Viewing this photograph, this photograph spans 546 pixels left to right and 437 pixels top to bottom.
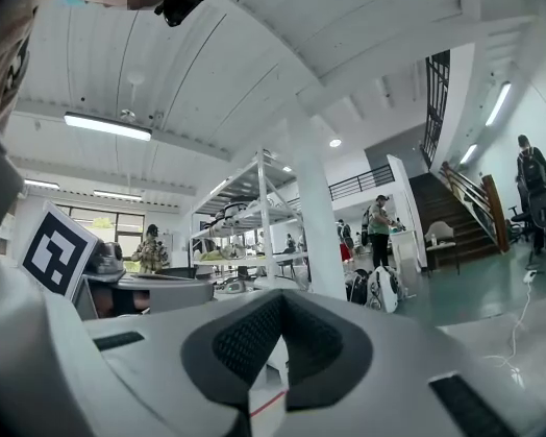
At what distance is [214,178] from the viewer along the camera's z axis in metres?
3.015

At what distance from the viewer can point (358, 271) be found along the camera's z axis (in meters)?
1.597

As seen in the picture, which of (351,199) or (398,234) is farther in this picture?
(351,199)

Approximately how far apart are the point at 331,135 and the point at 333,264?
6.018 metres

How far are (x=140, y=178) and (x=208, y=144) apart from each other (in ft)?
6.568

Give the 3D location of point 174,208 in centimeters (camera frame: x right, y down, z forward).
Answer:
(-325.5, -31.1, 475.6)

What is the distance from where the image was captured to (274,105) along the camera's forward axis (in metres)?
1.641

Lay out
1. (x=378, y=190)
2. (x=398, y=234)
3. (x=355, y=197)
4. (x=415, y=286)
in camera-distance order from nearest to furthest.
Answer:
(x=415, y=286), (x=398, y=234), (x=378, y=190), (x=355, y=197)

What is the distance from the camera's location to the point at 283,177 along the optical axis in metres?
1.599

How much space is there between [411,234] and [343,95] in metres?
2.285

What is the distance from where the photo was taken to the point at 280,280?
1.216 m

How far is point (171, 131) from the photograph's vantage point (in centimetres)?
179.7

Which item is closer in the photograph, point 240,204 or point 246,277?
point 240,204

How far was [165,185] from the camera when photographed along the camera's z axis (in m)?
3.233

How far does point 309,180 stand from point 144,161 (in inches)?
113.24

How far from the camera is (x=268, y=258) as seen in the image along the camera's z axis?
1036 millimetres

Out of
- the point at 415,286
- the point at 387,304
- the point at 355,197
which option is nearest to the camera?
the point at 387,304

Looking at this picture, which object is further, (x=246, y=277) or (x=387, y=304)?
(x=246, y=277)

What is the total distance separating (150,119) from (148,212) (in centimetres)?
369.6

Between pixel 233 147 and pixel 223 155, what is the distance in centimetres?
21.5

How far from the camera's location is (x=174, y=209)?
474.3 cm

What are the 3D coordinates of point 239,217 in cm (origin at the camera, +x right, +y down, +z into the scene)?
(-28.4, -0.7, 130.6)

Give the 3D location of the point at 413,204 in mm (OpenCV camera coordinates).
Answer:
(2278, -192, 2008)
